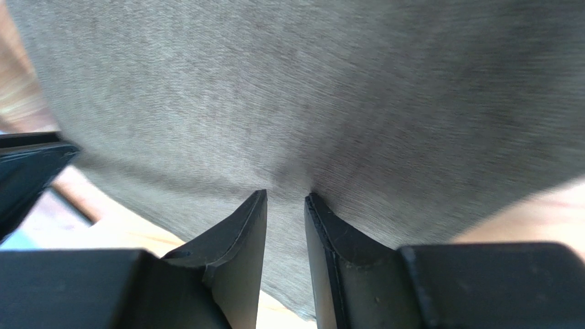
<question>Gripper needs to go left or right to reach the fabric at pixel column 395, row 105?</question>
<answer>Right</answer>
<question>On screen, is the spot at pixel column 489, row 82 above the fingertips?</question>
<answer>Yes</answer>
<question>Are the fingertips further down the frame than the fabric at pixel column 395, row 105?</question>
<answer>Yes</answer>
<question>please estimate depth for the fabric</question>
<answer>~4.0 inches</answer>
